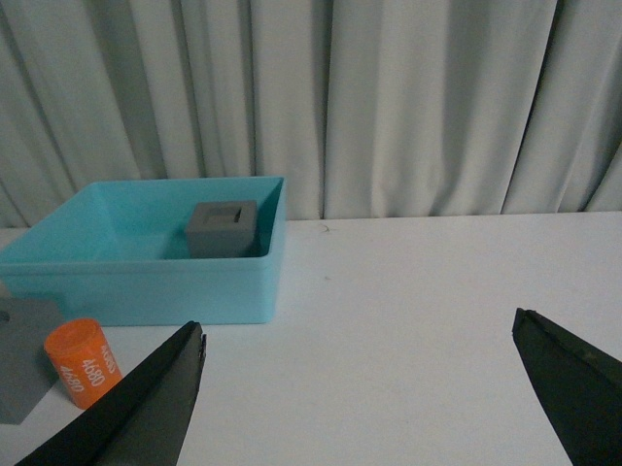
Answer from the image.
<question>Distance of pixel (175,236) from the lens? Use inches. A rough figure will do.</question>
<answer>It's roughly 26 in from the lens.</answer>
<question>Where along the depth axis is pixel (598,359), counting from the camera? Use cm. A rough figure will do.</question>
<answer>About 8 cm from the camera.</answer>
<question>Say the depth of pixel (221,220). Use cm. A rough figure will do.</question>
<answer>Maybe 54 cm.</answer>
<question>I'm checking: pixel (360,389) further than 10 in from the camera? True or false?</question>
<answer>True.</answer>
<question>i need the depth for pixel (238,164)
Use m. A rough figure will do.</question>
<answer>Looks like 0.63 m.</answer>
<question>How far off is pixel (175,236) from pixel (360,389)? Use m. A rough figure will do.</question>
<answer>They're about 0.41 m apart.</answer>
